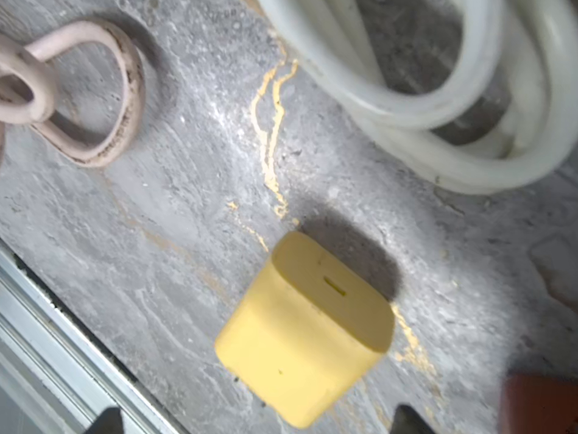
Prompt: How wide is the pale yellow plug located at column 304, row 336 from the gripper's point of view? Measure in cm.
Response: 3.9 cm

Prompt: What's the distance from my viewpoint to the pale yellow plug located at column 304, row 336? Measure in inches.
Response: 4.6 in

